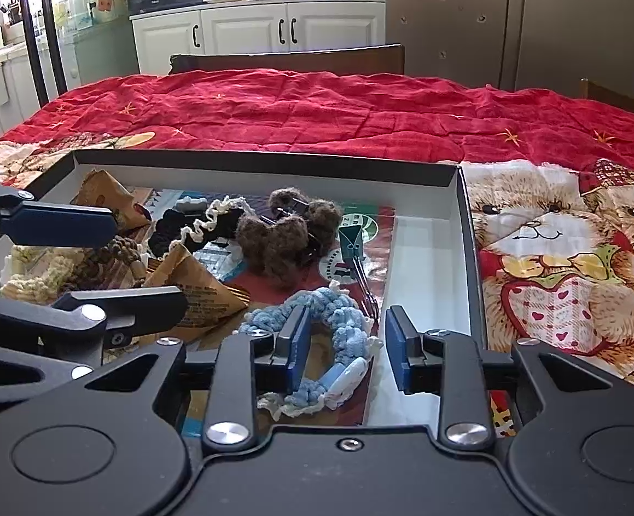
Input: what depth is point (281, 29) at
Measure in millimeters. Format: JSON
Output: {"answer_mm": 1597}
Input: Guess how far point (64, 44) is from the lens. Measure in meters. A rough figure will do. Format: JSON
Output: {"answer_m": 1.55}
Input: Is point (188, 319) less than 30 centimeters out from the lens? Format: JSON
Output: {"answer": true}
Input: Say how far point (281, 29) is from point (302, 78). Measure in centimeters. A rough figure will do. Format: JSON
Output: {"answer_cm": 134}
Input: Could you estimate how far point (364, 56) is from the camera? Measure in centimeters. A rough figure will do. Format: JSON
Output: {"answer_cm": 65}
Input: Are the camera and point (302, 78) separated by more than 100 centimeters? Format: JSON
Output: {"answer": false}
